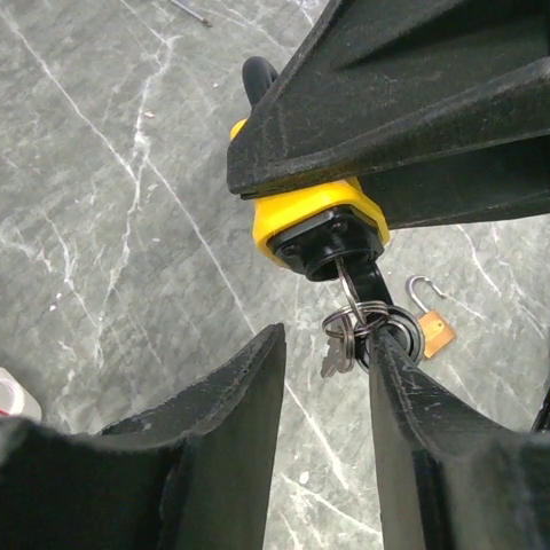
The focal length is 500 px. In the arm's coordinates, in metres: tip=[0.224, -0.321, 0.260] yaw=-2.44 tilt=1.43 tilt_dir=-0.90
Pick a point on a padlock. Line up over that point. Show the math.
Padlock: at (438, 331)
Spot straight below the gripper: (326, 336)
Gap right in the image ≈ 0.136 m
Gap up in the image ≈ 0.116 m
Image right, in the arm's axes = (cos(yaw), sin(yaw)) = (cos(-2.44), sin(-2.44)) = (-0.764, -0.645)
Image up, in the arm's axes = (-sin(yaw), cos(yaw)) = (0.645, -0.764)
Move = gap right × image right + gap up × image up = 0.136 × (-0.764, -0.645) + 0.116 × (0.645, -0.764) = (-0.029, -0.176) m
New position = tip + move = (0.224, -0.321) + (-0.029, -0.176) = (0.195, -0.497) m
Distance to move = √((-0.029)² + (-0.176)²) = 0.178 m
Already lined up (within 0.02 m)? 0.178 ≥ 0.02, so no
